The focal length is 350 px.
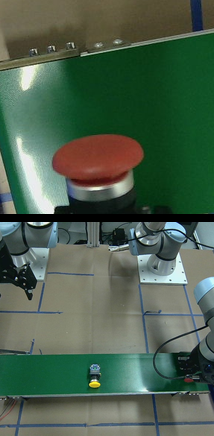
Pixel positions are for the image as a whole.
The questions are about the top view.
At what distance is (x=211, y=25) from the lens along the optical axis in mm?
330

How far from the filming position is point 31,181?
28.3 centimetres

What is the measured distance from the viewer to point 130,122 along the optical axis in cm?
27.6

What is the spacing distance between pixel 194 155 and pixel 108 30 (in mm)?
137

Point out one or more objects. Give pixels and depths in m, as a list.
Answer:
- red button [98,161]: 0.147 m

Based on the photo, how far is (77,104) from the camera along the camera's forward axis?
0.269m

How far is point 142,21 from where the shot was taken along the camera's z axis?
32.4cm

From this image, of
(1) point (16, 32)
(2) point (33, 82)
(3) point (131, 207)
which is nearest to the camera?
(3) point (131, 207)

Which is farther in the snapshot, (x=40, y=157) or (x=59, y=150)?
(x=40, y=157)

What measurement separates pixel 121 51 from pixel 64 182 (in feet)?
0.384

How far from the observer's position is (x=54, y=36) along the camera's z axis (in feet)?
1.056

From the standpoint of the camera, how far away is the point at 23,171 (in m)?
0.280

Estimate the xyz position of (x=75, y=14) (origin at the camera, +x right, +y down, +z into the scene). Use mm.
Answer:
(-29, -86, 318)

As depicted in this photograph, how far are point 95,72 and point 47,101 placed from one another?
0.044 m

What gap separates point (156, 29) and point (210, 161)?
13.0 centimetres

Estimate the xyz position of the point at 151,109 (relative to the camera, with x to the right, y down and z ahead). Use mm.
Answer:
(35, 2, 275)

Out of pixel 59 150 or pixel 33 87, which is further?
pixel 33 87

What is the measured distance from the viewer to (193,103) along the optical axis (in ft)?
0.905
